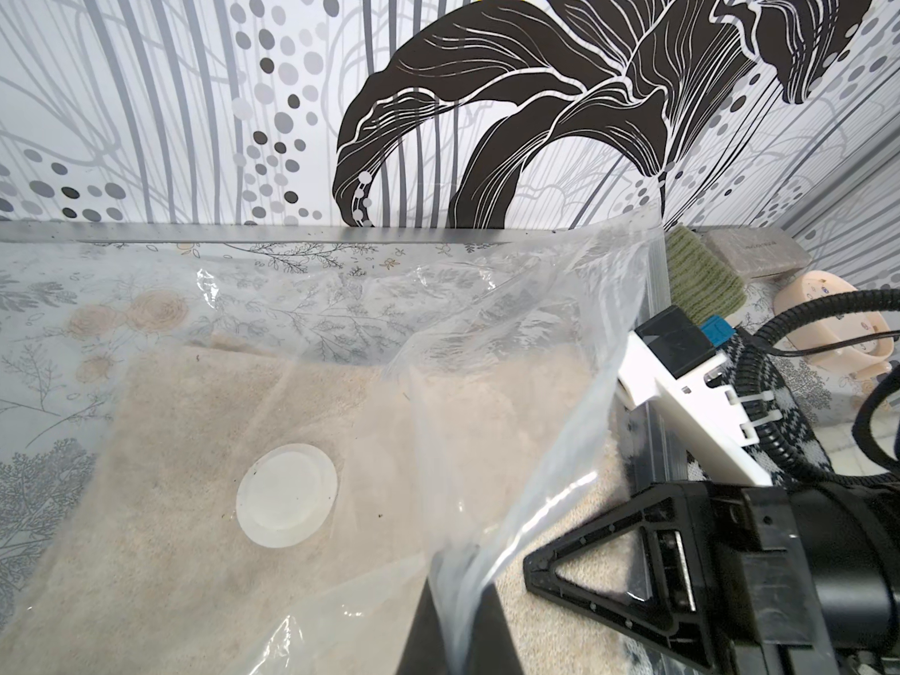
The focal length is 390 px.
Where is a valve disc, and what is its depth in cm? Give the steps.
Pixel: (287, 496)
Endpoints: (254, 463), (319, 528)
Size in the image = sqrt((319 - 254)^2 + (528 - 463)^2) = 92 px
Actual size: about 6.0 cm
Distance = focal length * actual size / size in the image = 390 * 6.0 / 92 = 25.4 cm
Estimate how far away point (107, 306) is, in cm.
29.4
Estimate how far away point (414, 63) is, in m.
0.308
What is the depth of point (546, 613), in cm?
17.9
